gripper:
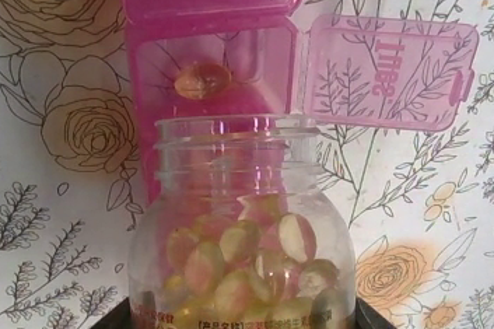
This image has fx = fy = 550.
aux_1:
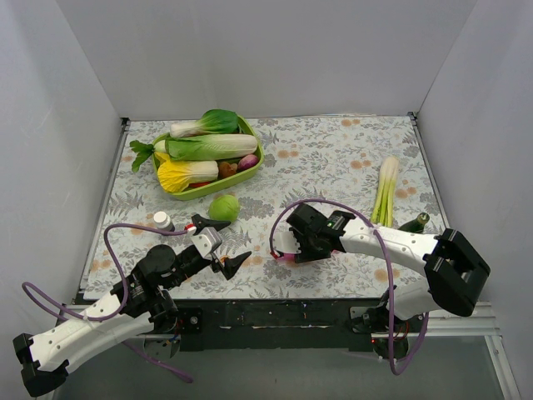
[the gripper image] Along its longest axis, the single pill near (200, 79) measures twelve millimetres.
